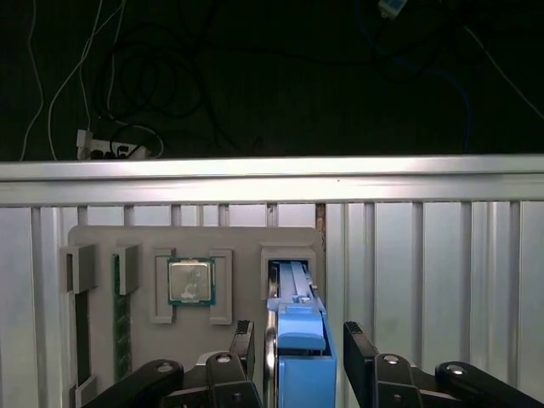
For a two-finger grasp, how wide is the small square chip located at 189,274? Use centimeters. 3.5
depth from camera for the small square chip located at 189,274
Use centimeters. 25.9
